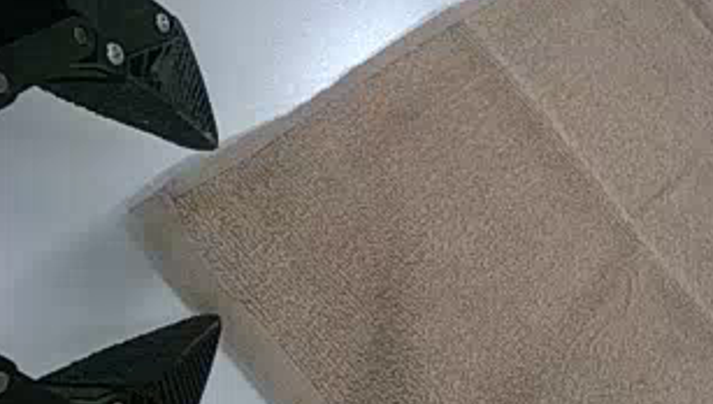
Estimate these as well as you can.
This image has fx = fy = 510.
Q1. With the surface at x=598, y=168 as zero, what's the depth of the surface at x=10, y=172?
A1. -8 cm

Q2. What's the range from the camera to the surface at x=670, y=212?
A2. 28 cm

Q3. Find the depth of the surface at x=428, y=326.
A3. 22 cm

